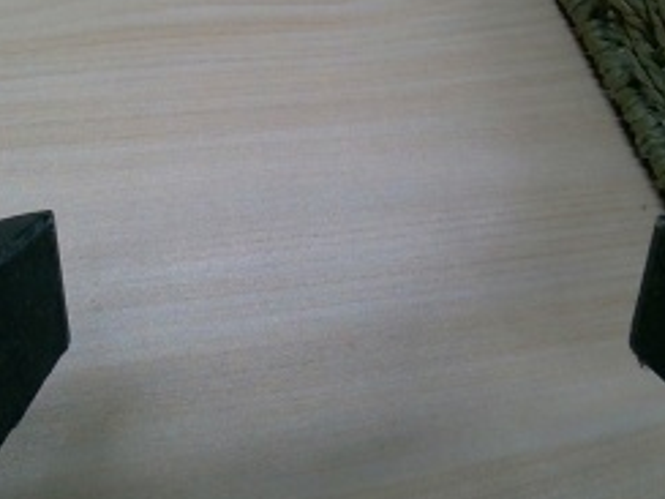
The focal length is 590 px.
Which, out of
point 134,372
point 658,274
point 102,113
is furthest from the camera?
point 102,113

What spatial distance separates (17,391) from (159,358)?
41mm

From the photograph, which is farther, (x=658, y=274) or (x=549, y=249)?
(x=549, y=249)

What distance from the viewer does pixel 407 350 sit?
5.06 inches

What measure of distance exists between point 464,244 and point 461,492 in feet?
0.182

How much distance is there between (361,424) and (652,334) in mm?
56

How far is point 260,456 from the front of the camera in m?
0.113

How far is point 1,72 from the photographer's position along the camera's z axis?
0.460ft

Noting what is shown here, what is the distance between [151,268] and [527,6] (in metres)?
0.143

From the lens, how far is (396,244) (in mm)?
140

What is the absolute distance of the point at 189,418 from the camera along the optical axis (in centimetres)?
11.4

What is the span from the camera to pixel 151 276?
0.125 meters

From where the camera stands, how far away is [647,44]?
158 mm

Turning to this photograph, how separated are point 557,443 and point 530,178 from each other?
0.218 feet

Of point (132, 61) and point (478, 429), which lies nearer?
point (478, 429)

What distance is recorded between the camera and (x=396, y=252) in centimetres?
13.9

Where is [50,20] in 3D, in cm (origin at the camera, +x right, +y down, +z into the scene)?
(-7.4, -6.0, 15.0)

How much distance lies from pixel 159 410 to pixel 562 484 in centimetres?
8.2

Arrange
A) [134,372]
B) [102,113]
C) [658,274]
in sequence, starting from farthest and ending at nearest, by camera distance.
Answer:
[102,113], [134,372], [658,274]

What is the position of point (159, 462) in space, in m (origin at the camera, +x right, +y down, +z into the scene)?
(-0.032, 0.039, 0.109)

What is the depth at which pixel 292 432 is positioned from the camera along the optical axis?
11.6cm

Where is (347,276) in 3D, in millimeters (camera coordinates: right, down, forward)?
(3, 6, 133)

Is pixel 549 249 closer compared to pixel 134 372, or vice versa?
pixel 134 372
